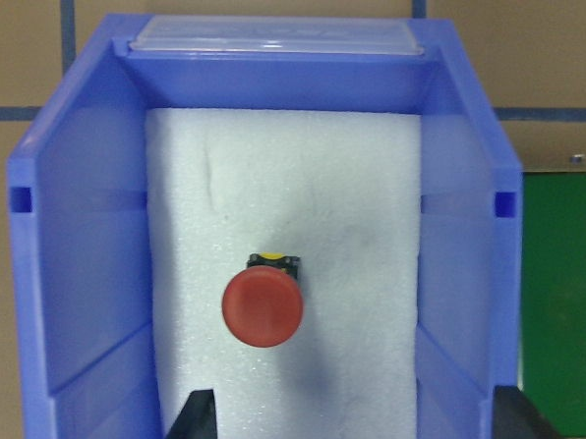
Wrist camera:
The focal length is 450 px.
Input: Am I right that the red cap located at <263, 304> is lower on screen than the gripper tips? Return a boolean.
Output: False.
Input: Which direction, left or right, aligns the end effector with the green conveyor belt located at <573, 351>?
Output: Right, that's it.
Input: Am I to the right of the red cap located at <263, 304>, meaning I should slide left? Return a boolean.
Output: True
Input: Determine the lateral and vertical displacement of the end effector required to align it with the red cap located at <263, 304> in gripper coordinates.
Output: Move 36 millimeters left and 22 millimeters up.
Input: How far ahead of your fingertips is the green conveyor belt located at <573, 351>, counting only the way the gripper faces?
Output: Approximately 90 millimeters.
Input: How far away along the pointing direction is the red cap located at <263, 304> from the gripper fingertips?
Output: 49 millimeters.
